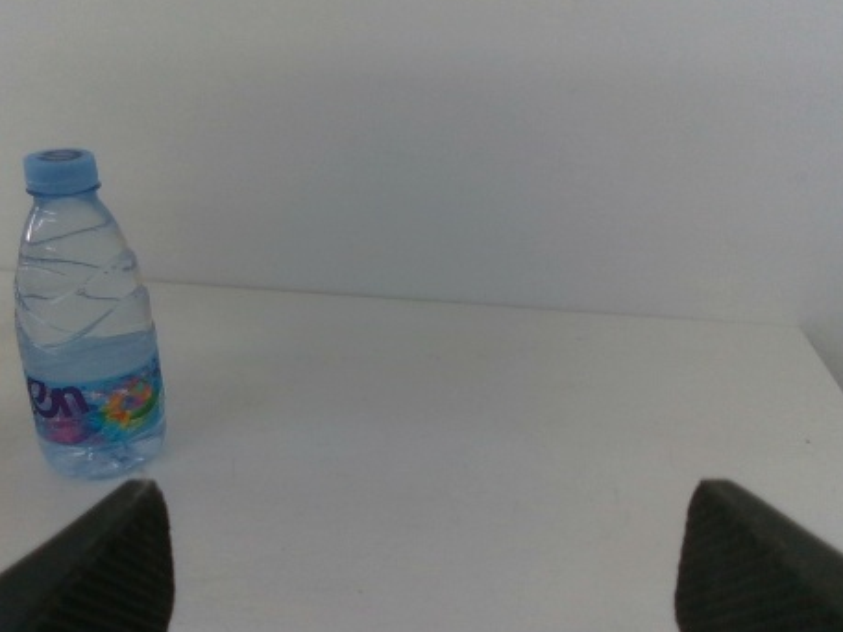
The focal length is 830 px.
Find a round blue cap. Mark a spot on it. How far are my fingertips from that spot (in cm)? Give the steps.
Where the fingertips would meet: at (422, 549), depth ≈ 11.9 cm
Round blue cap: at (60, 169), depth ≈ 38.2 cm
Forward = object depth − fingertip depth = 38.2 − 11.9 = 26.3 cm
Right of the fingertips ≈ -14.9 cm
Down from the fingertips ≈ -10.3 cm
Total distance = √(forward² + right² + down²) = √(26.3² + (-14.9)² + (-10.3)²) = 31.9 cm
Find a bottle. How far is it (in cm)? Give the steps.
Location: (80, 294)
Edge pixels: (51, 149), (113, 476)
Apparent size = √((113 − 51)² + (476 − 149)²) = 333 px
Actual size ≈ 16.8 cm
Depth = focal length × actual size ÷ apparent size = 830 × 16.8 ÷ 333 = 41.9 cm
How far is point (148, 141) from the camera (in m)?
0.636
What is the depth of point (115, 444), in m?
0.431
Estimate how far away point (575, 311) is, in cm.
64.9
